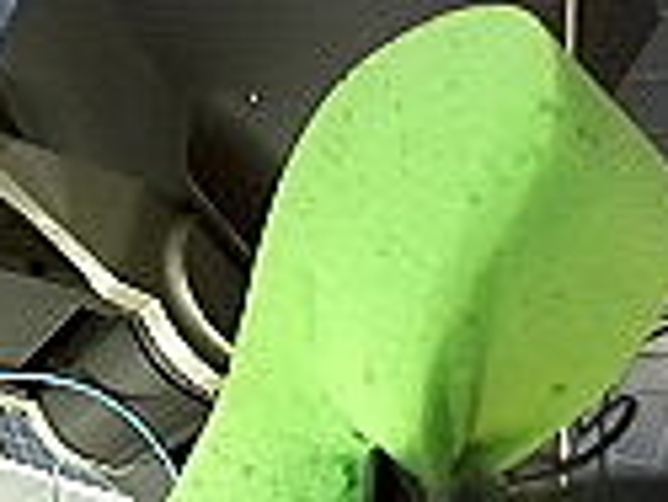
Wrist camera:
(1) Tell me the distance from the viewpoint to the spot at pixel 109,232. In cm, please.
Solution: 23.6 centimeters.
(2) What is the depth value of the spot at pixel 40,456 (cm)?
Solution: 112.9 centimeters.
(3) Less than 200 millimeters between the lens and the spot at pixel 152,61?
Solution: No.
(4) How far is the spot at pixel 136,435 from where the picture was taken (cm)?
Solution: 28.6 centimeters.
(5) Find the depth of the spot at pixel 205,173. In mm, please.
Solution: 269 millimeters.
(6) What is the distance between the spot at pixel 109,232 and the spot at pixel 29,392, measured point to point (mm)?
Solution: 147 millimeters.
